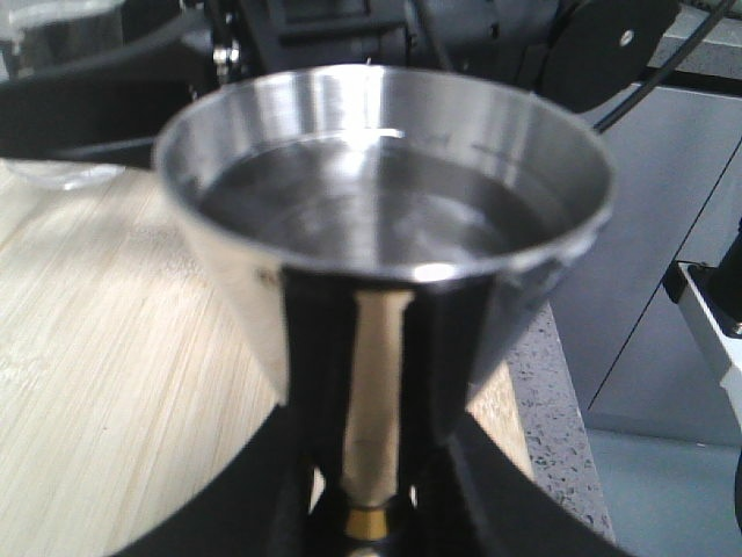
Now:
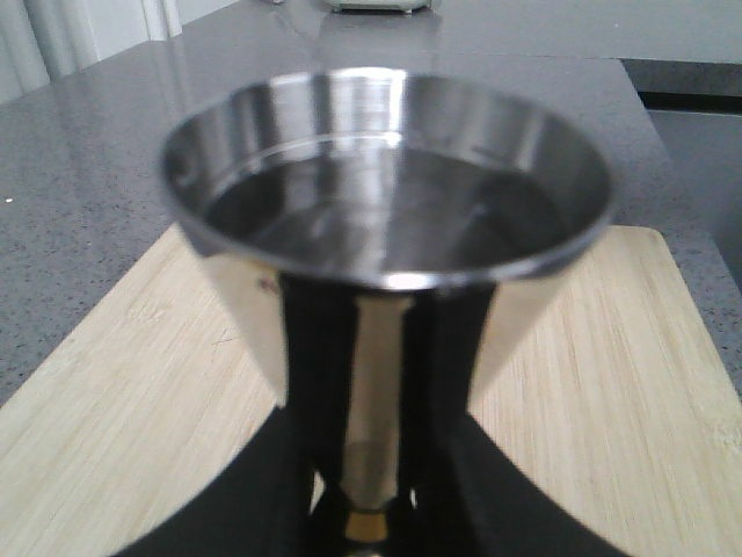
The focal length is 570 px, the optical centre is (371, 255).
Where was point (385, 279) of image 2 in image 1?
moved
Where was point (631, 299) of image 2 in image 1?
hidden
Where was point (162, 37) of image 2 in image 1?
out of view
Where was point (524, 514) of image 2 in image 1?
on the gripper
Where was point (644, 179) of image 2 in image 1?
hidden
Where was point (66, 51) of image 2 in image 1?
out of view
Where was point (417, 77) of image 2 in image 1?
moved
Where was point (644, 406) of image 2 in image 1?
hidden
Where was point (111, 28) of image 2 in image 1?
out of view
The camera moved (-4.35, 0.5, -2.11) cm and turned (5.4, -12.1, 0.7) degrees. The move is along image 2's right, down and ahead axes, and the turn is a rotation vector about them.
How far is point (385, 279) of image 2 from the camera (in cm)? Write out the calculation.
Match in image 1: it moved, so can't triangulate
Estimated depth ≈ 5.0 cm
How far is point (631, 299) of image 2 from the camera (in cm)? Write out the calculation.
Match in image 1: hidden, so can't triangulate
Estimated depth ≈ 27.2 cm
